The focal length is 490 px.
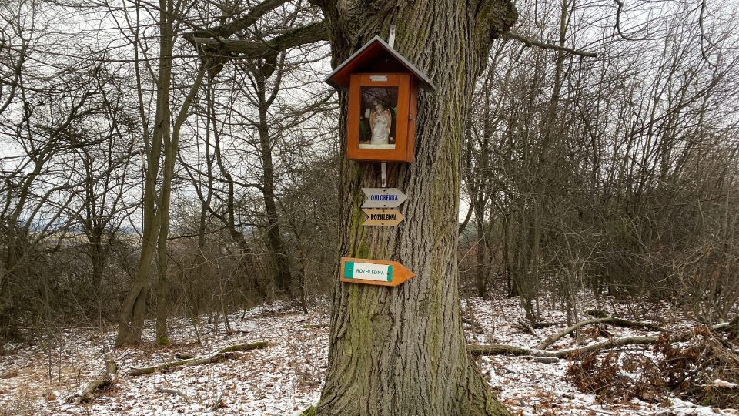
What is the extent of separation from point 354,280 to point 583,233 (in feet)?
24.6

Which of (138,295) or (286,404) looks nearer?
(286,404)

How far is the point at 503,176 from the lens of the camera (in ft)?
32.2

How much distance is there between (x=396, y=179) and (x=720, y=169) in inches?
333

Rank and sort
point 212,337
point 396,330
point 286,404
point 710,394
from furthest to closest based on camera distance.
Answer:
1. point 212,337
2. point 286,404
3. point 710,394
4. point 396,330

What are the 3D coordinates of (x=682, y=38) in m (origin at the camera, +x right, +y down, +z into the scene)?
(6.48, -3.50, 10.05)

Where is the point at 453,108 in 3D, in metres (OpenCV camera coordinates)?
(0.50, -0.59, 2.89)

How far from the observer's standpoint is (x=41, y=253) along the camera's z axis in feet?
31.3

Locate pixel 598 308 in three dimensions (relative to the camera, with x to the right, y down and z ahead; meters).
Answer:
(4.22, 1.85, 8.94)

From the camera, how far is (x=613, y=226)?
987 centimetres

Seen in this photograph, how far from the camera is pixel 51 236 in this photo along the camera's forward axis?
32.4 ft

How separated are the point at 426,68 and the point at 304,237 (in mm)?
9860

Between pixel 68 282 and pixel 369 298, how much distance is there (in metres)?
10.4

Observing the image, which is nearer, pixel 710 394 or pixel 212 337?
pixel 710 394

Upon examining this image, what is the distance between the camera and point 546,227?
8.92 m

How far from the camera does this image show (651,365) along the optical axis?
406cm

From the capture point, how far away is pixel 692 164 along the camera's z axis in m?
9.70

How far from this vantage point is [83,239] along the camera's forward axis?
11.3m

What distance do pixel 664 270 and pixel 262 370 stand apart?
6.86 metres

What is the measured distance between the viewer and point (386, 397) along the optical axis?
8.82ft

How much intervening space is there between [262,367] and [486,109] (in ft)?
24.3

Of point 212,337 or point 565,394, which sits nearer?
point 565,394

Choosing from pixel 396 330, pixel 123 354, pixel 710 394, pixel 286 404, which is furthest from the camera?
pixel 123 354
